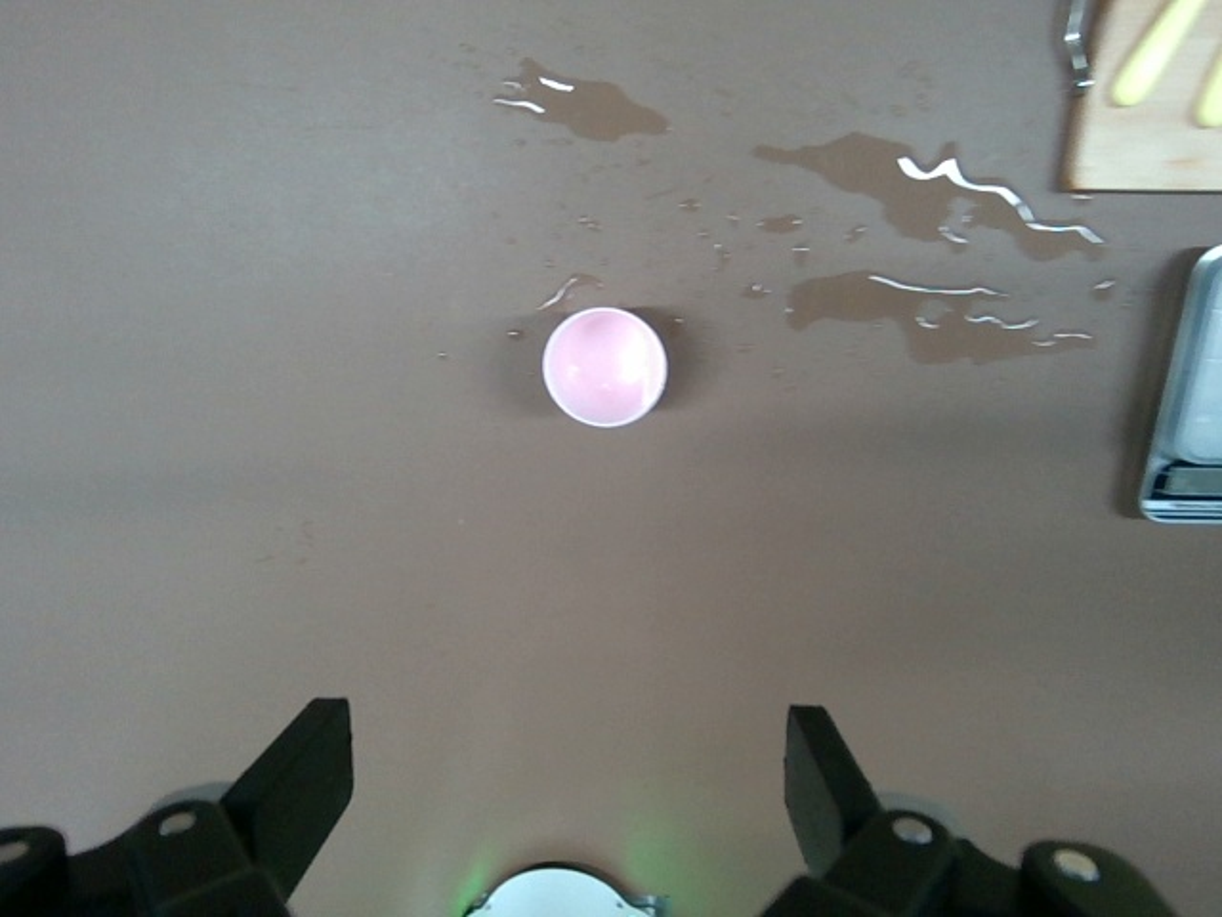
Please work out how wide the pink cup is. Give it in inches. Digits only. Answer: 3.2
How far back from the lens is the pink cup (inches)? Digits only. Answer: 20.1
